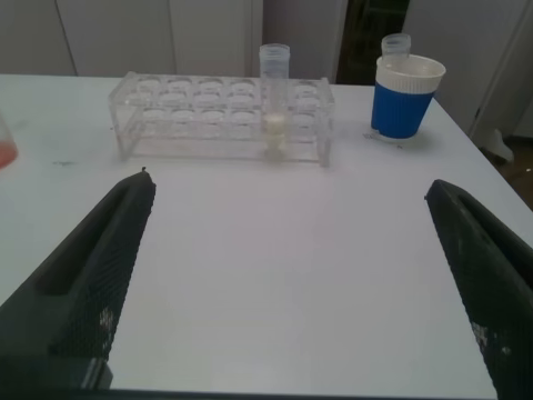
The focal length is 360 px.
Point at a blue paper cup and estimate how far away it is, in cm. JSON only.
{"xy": [404, 88], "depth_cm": 40.3}
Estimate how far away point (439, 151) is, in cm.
44.0
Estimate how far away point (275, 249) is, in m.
0.314
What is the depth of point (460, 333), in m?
0.255
